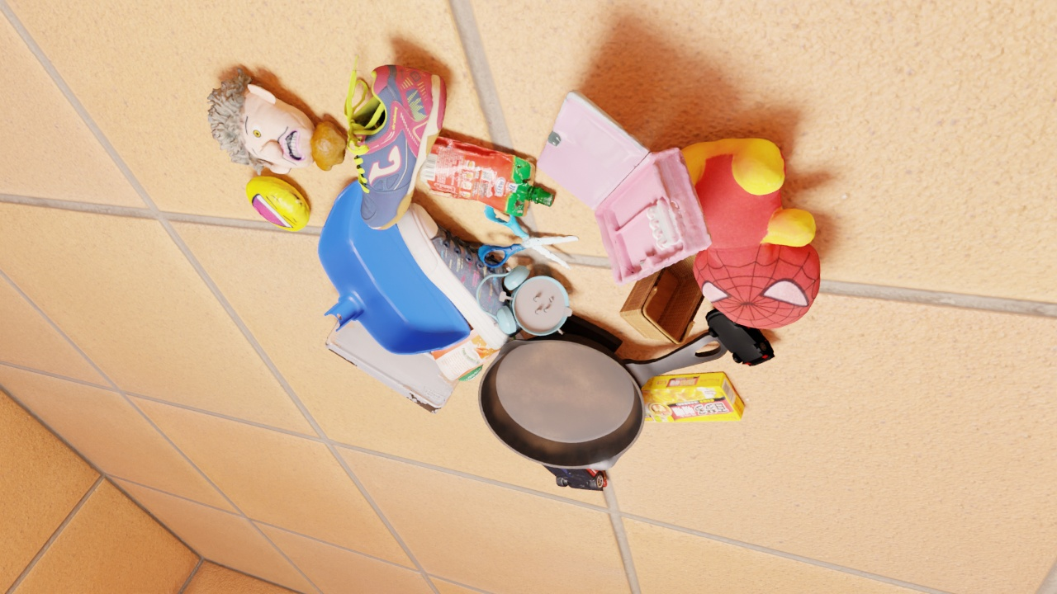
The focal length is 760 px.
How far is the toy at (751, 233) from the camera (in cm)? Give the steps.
Edges: (745, 138), (761, 329)
True size ≈ 18.7 cm
Apparent size = √((761 - 745)² + (329 - 138)²) = 192 px
Depth = focal length · true size / apparent size = 760 · 18.7 / 192 = 74.0 cm
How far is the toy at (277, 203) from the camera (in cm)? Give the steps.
Edges: (247, 182), (307, 222)
True size ≈ 9.9 cm
Apparent size = √((307 - 247)² + (222 - 182)²) = 72 px
Depth = focal length · true size / apparent size = 760 · 9.9 / 72 = 104.5 cm
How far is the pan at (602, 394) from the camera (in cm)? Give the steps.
Edges: (492, 363), (725, 353)
True size ≈ 31.2 cm
Apparent size = √((725 - 492)² + (363 - 353)²) = 233 px
Depth = focal length · true size / apparent size = 760 · 31.2 / 233 = 101.8 cm
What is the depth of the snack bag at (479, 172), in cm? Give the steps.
Edges: (426, 159), (554, 197)
True size ≈ 15.1 cm
Apparent size = √((554 - 426)² + (197 - 159)²) = 134 px
Depth = focal length · true size / apparent size = 760 · 15.1 / 134 = 85.6 cm
